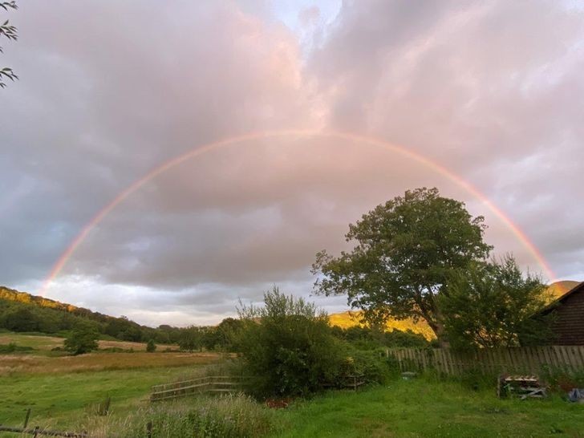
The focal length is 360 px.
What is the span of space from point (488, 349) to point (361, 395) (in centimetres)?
657

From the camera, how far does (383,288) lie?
30.3 meters

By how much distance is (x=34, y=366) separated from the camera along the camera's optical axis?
181 feet

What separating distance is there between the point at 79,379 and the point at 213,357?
3359cm

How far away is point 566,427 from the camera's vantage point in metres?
9.51

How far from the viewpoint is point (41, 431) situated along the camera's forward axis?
9055mm

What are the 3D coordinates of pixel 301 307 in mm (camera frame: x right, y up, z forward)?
(510, -4905, 20031)

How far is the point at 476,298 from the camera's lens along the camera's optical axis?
17422 mm

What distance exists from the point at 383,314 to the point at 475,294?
16.0 m

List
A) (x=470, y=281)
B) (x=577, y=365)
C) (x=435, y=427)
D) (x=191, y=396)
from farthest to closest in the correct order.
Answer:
(x=191, y=396) > (x=470, y=281) > (x=577, y=365) > (x=435, y=427)

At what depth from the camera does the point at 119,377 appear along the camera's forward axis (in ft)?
145

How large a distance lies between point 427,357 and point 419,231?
12.0 m

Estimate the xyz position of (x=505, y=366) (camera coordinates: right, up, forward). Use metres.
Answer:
(9.80, -6.75, 16.59)

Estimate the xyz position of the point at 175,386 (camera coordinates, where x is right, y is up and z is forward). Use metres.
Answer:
(-7.72, -11.07, 23.95)

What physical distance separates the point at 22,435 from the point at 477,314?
57.7 feet

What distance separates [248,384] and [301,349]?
3.85 metres

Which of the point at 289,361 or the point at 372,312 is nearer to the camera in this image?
the point at 289,361

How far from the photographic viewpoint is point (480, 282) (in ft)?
57.1

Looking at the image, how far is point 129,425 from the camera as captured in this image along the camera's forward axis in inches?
389

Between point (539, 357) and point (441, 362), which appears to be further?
point (441, 362)

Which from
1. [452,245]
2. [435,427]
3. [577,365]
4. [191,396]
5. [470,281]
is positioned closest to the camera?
[435,427]

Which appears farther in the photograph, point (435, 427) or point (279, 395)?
point (279, 395)

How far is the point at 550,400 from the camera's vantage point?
1288cm
